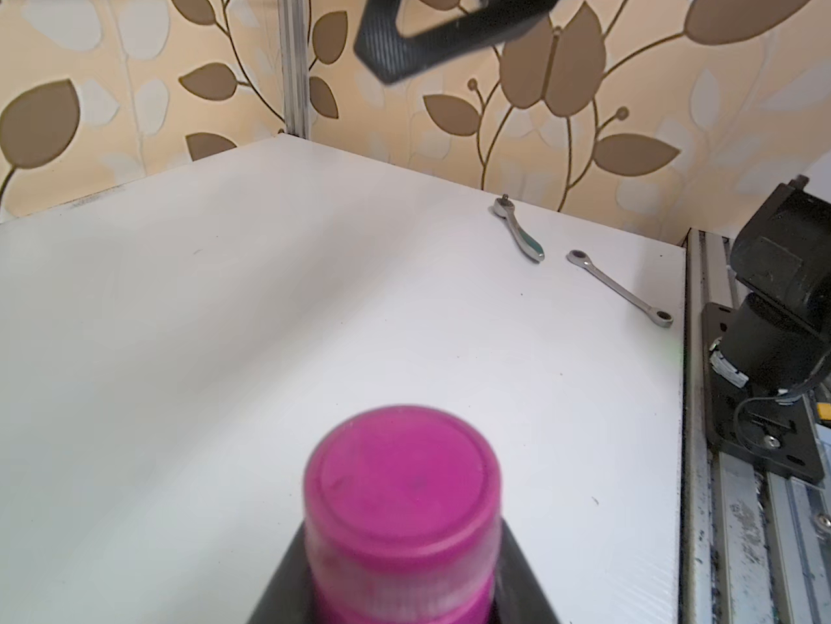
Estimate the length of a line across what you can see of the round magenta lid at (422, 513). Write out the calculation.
Physical size: about 3.2 cm
Opposite edges: (305, 513), (499, 513)
Apparent size = 499 - 305 = 194 px
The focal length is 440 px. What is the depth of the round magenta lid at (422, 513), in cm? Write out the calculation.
Distance from the camera = focal length * physical size / apparent size = 440 * 3.2 / 194 = 7.3 cm
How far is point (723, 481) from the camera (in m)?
0.297
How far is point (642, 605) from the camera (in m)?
0.234
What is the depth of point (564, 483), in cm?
28.8
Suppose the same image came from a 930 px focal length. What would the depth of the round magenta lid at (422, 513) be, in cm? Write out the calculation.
Distance from the camera = focal length * physical size / apparent size = 930 * 3.2 / 194 = 15.3 cm
